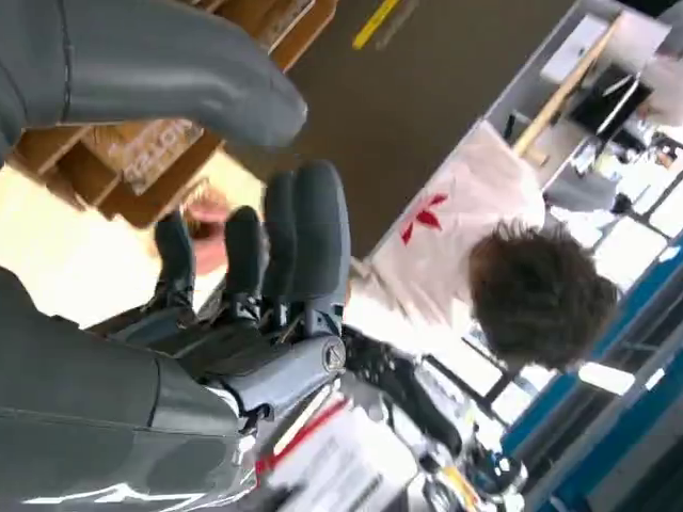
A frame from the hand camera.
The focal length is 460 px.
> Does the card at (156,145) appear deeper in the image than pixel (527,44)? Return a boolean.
false
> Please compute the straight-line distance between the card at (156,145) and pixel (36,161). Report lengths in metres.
about 0.061 metres
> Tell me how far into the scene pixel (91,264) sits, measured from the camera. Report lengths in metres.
about 0.472 metres
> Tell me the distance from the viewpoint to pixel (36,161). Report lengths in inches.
about 8.9 inches
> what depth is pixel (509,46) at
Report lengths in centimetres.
about 32.5 centimetres
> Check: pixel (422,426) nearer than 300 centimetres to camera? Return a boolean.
true
